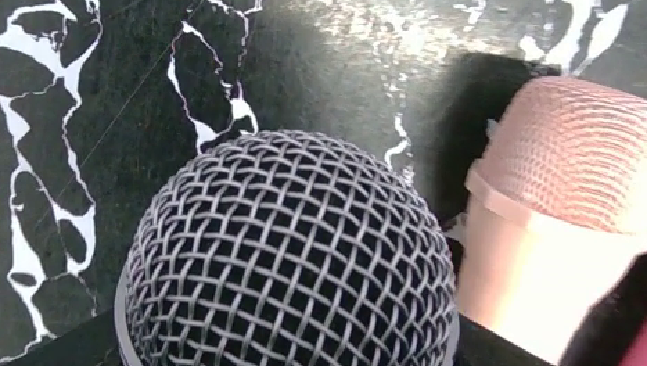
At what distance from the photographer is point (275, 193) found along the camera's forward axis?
0.080 meters

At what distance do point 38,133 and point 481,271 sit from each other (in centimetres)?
12.8

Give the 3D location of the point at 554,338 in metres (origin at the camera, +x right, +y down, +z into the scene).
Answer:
(0.065, 0.044, 0.170)

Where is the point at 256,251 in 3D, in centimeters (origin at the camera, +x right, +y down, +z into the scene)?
(-0.8, 0.9, 7.5)

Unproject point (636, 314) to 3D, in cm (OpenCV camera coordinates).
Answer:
(11.3, 4.7, 21.8)

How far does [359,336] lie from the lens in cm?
7.7

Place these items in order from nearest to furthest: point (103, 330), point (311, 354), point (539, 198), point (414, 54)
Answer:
1. point (311, 354)
2. point (103, 330)
3. point (539, 198)
4. point (414, 54)

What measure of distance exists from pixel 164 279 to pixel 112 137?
97 millimetres

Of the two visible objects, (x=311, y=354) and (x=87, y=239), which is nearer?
(x=311, y=354)

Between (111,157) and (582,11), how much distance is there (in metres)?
0.141

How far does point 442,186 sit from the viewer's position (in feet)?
0.615

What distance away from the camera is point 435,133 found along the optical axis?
181 millimetres

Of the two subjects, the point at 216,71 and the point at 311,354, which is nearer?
the point at 311,354

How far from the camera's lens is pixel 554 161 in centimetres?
14.6

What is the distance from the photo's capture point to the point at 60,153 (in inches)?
6.48

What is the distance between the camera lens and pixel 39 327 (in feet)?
0.597

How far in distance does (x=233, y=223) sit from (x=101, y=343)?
3.2 centimetres

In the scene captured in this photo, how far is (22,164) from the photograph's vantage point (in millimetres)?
164

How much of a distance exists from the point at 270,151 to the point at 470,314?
0.109 m

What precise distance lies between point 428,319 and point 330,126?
0.320ft

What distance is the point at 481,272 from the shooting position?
166 mm

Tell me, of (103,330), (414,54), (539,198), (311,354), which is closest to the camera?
(311,354)

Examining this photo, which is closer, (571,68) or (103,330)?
(103,330)
